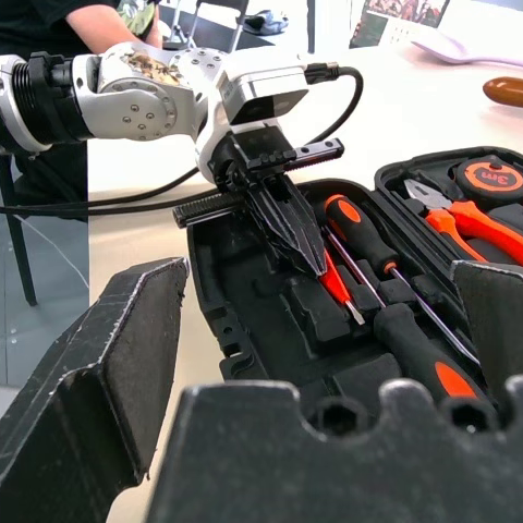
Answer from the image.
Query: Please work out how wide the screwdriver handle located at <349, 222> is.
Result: The screwdriver handle located at <349, 222>: about 2.4 cm.
